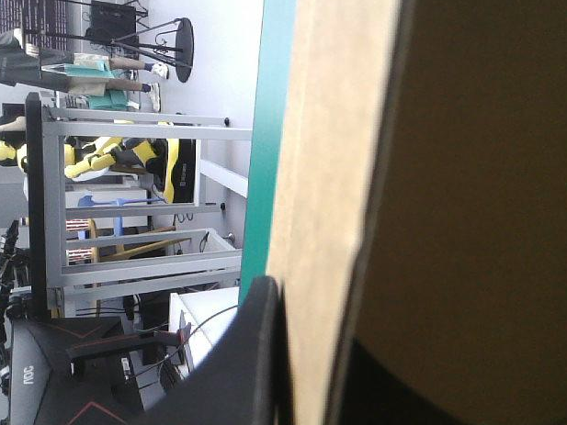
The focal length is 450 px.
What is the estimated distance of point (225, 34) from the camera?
277.0cm

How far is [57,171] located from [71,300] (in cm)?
61.9

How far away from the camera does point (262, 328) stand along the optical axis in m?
0.090

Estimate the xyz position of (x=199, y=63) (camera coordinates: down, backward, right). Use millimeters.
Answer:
(-1078, -3241, -604)

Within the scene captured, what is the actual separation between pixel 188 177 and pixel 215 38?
96.1 centimetres

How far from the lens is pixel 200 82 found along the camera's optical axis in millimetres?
3231

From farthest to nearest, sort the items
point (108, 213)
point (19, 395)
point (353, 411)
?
1. point (108, 213)
2. point (19, 395)
3. point (353, 411)

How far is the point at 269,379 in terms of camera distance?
0.075m

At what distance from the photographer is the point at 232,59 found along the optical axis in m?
2.691

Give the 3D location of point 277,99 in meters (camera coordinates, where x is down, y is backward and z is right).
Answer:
(-0.134, -0.533, -0.007)

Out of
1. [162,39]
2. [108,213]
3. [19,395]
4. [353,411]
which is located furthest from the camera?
[162,39]

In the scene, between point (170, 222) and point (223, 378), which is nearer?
point (223, 378)

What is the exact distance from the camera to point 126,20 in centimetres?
474.9

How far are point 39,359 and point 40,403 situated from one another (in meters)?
0.191

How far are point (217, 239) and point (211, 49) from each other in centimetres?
127.3

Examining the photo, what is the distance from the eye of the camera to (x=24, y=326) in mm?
1656

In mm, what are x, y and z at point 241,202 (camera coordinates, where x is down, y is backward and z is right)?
(-61, -2695, -251)

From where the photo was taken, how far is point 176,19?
3.663 meters

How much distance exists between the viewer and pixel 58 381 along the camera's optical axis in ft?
4.788

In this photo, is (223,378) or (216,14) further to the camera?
(216,14)

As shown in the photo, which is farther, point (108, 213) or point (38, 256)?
point (108, 213)

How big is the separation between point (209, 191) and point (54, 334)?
5.657 ft

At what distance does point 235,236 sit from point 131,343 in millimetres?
1300
